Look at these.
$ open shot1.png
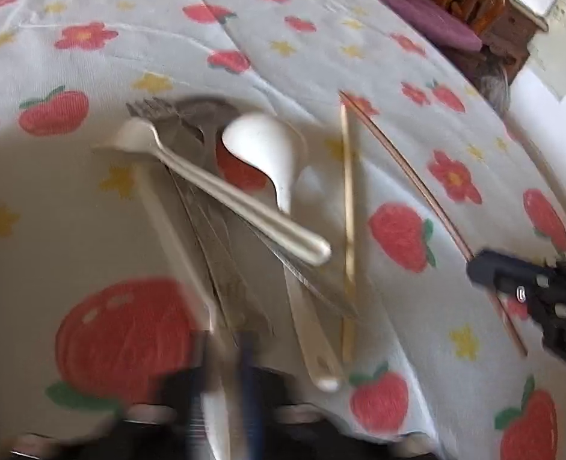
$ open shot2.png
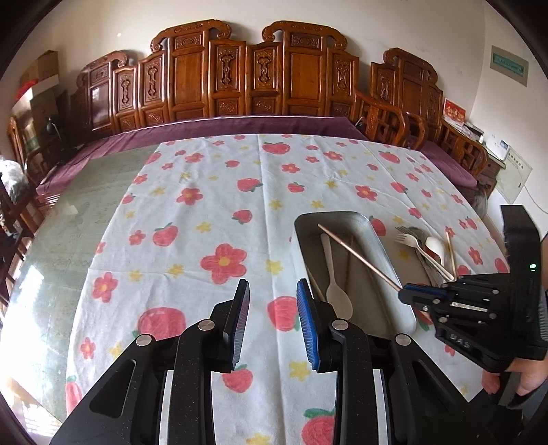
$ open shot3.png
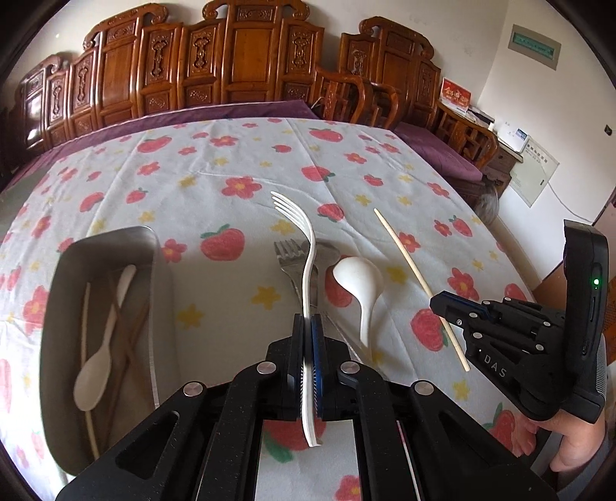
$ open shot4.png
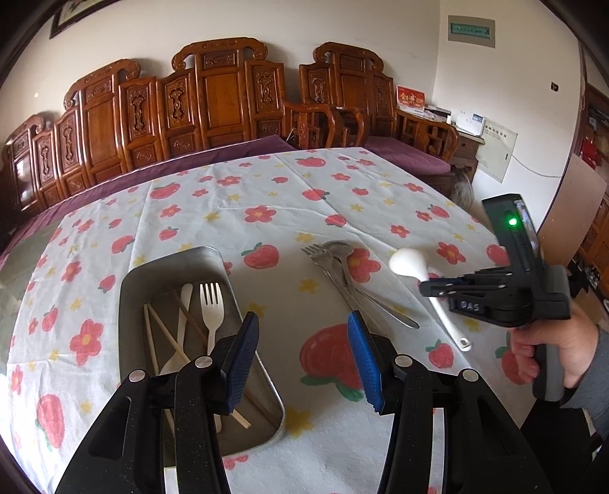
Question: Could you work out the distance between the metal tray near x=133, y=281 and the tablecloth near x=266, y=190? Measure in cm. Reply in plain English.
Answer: Best guess: 32.0cm.

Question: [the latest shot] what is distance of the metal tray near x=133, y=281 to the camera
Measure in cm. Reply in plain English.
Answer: 21.0cm or so.

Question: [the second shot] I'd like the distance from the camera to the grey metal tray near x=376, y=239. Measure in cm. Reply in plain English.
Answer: Its depth is about 28.0cm.

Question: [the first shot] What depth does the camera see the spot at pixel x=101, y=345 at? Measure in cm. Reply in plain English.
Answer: Around 13.8cm.

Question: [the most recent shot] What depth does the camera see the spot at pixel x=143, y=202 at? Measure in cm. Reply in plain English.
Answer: 42.9cm or so.

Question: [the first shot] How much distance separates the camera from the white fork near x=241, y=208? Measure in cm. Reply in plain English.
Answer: 18.5cm, roughly.

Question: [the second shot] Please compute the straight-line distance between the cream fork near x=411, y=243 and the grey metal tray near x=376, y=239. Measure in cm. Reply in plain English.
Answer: About 10.6cm apart.

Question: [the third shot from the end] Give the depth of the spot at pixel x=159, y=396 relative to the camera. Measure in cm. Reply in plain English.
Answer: Depth: 5.0cm.

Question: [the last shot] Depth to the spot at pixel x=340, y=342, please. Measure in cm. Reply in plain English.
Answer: Around 22.6cm.

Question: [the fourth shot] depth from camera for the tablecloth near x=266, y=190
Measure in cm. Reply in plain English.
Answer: Looks like 45.9cm.

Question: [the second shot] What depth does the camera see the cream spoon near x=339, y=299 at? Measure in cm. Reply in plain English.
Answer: It's roughly 26.0cm from the lens.

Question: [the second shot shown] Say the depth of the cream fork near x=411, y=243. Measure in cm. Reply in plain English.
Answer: Looks like 32.1cm.

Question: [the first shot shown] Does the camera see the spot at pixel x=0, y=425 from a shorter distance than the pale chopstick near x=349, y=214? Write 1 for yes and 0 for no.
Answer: 1

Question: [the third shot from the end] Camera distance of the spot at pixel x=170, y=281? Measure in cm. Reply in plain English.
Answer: Roughly 27.7cm.

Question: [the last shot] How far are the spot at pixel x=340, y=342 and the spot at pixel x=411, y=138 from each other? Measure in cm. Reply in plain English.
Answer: It's about 154.0cm.

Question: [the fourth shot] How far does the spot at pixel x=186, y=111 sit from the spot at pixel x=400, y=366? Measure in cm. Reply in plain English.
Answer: approx 132.6cm

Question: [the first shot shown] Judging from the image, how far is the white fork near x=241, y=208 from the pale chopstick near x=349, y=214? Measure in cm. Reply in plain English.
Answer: Best guess: 6.9cm.

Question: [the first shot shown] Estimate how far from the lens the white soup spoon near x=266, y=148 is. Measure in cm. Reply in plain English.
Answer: Roughly 20.1cm from the viewpoint.

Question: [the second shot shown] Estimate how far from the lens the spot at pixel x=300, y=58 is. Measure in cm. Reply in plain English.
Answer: Looks like 92.5cm.

